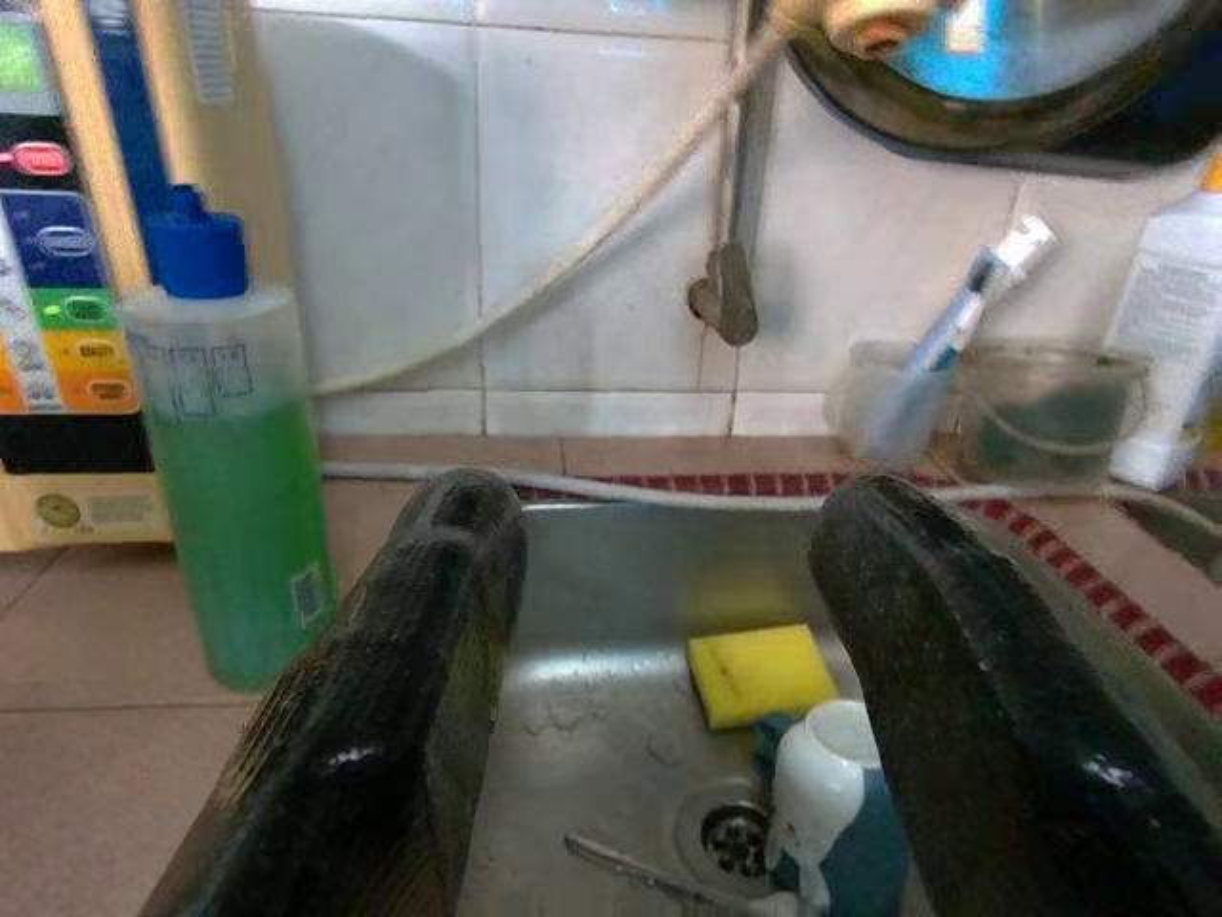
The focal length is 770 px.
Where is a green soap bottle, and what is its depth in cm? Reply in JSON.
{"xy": [214, 339], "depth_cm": 27.6}
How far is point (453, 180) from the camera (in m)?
0.51
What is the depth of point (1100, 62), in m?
0.44
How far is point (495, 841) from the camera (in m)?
0.47
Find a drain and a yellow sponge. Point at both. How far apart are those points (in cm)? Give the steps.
Drain: at (736, 830), depth ≈ 48.5 cm
Yellow sponge: at (757, 673), depth ≈ 55.6 cm
Offset in the image plane ≈ 8.4 cm
Depth offset = 55.6 - 48.5 = 7.1 cm
Total distance = √(offset in the image plane² + depth offset²) = √(8.4² + 7.1²) = 11.0 cm
